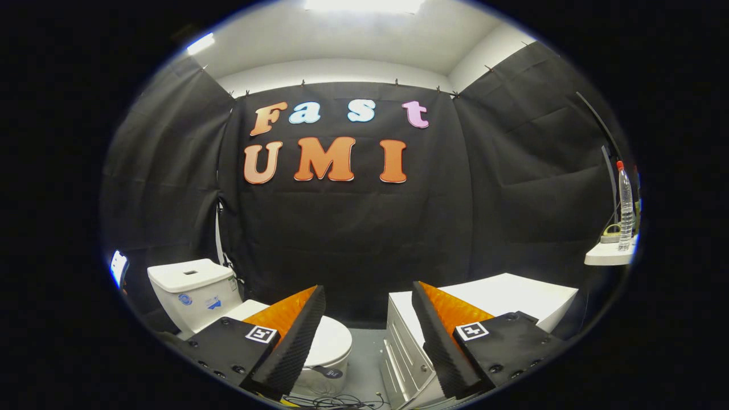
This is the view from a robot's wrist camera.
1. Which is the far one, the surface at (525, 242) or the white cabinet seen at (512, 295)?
the surface at (525, 242)
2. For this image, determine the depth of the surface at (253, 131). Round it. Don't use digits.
one hundred twelve centimetres
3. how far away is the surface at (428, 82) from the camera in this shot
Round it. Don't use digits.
one hundred seventeen centimetres
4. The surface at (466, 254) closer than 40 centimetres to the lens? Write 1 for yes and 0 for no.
0
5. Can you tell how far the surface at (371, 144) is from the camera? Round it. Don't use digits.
one hundred eleven centimetres
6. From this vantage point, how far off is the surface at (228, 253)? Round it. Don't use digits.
one hundred sixteen centimetres
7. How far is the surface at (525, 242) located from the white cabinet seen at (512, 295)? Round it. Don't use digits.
fifty-three centimetres
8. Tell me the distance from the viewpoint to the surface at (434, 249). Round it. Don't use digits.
one hundred eleven centimetres
